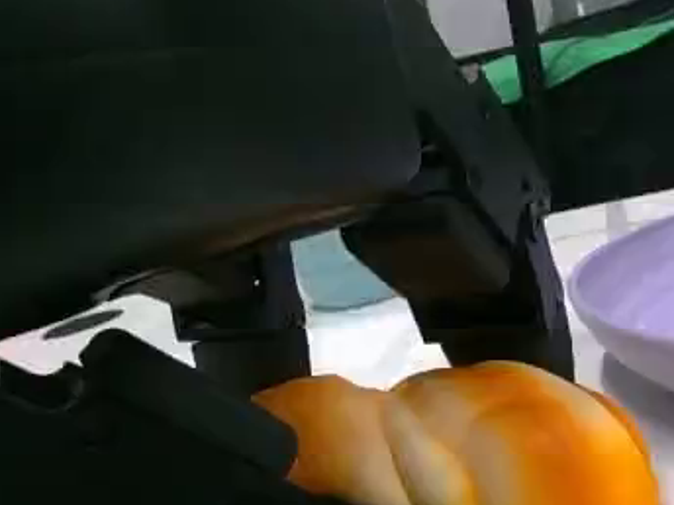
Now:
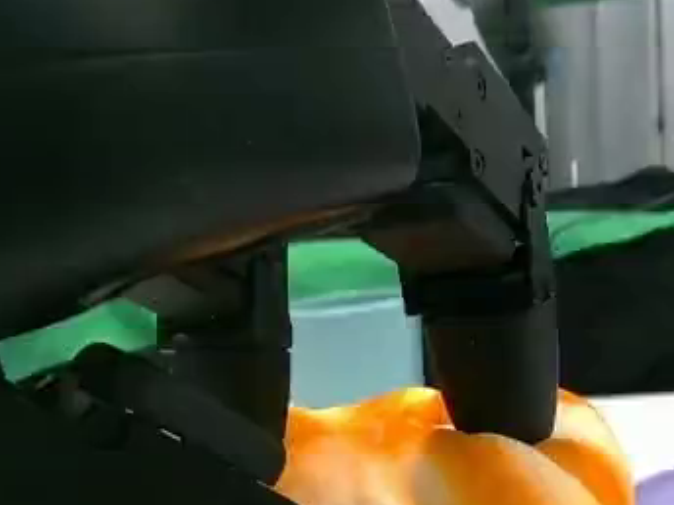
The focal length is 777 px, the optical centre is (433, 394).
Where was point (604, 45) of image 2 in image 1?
out of view
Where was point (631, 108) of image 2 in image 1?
out of view
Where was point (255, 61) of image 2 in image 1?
on the gripper
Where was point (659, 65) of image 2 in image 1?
out of view
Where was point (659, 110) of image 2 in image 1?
out of view
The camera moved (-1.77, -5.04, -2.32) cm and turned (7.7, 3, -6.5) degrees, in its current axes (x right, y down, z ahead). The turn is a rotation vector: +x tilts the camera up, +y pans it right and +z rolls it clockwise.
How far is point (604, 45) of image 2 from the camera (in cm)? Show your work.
Same point in image 1: out of view, so can't triangulate
Depth ≈ 199.4 cm
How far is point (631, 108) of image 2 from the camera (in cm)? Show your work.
Same point in image 1: out of view, so can't triangulate
Depth ≈ 201.9 cm
